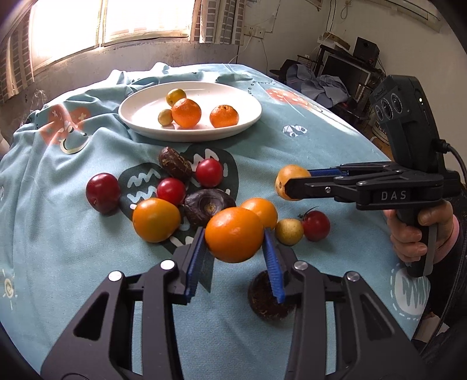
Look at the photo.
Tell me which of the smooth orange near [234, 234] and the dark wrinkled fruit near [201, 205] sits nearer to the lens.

the smooth orange

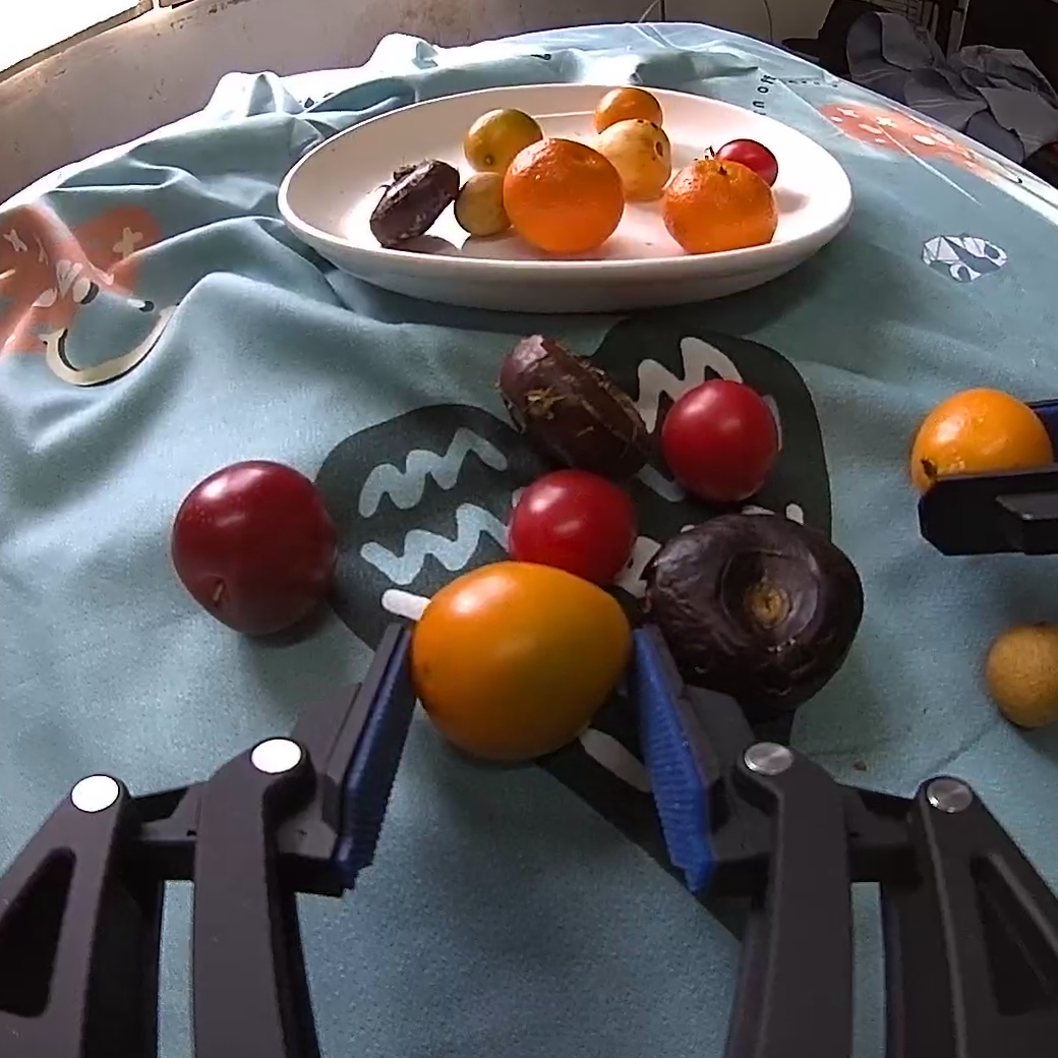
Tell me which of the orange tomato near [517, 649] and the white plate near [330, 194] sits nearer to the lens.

the orange tomato

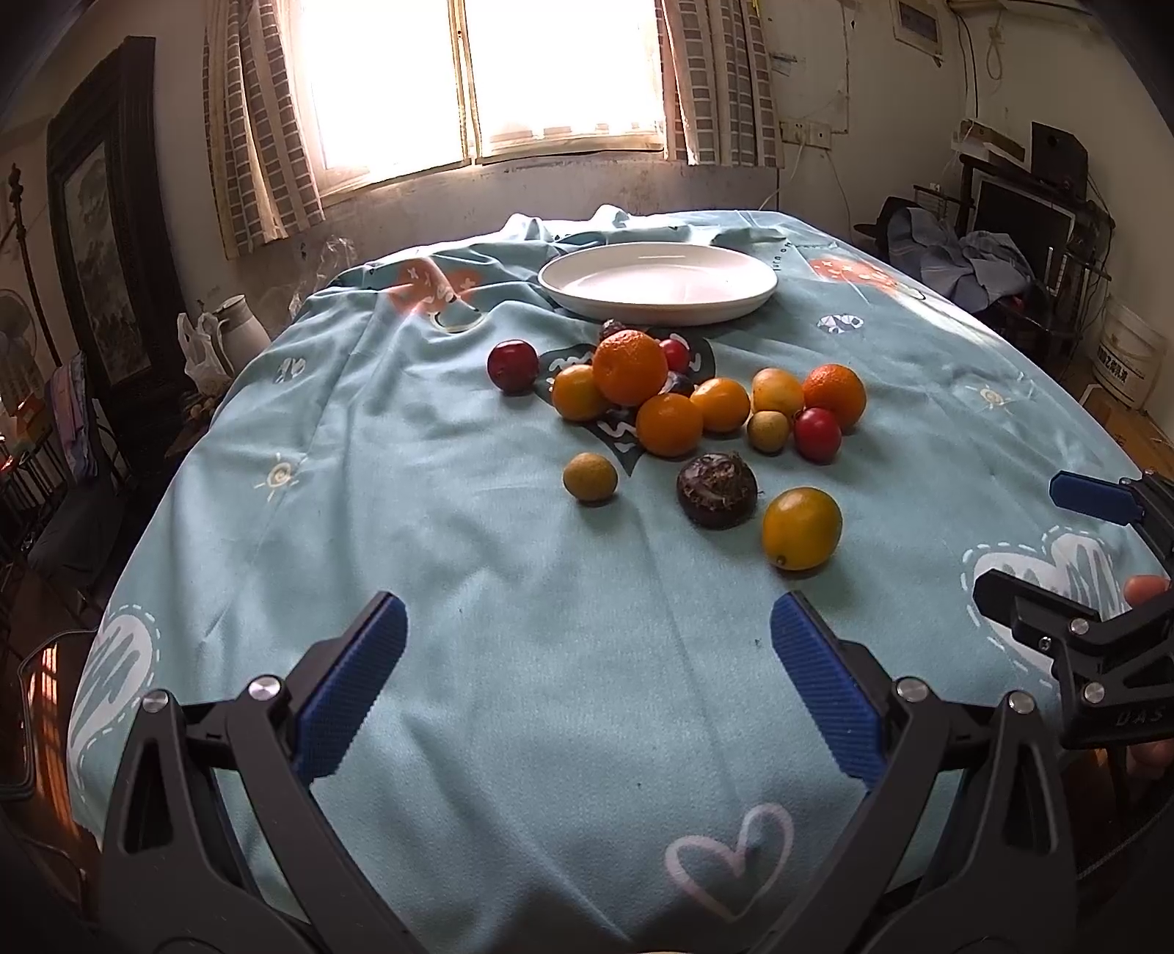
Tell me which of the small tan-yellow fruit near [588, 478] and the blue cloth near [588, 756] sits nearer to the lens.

the blue cloth

